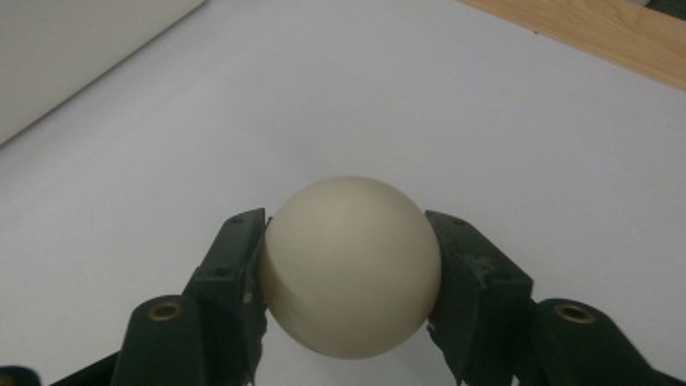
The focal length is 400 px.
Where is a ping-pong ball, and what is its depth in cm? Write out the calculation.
Pixel: (338, 316)
Opposite edges: (260, 267), (440, 267)
Size in the image = 440 - 260 = 180 px
True size: about 3.8 cm
Distance from the camera = focal length * true size / size in the image = 400 * 3.8 / 180 = 8.4 cm
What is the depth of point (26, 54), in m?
0.242
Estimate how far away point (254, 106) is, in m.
0.268
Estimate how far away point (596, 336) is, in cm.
6.2
